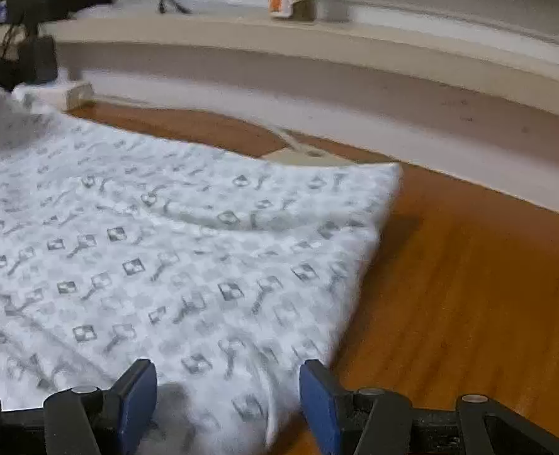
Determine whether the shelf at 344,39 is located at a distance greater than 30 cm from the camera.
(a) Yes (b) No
a
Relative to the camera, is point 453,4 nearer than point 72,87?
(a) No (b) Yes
b
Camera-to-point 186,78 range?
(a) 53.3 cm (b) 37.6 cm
a
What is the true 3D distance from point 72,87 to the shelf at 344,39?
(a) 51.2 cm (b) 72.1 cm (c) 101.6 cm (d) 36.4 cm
d
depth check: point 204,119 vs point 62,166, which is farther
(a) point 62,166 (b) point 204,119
b
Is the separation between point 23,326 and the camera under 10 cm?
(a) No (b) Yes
a
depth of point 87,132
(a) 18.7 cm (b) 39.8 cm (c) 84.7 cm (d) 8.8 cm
b
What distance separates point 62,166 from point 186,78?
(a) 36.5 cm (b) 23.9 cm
b
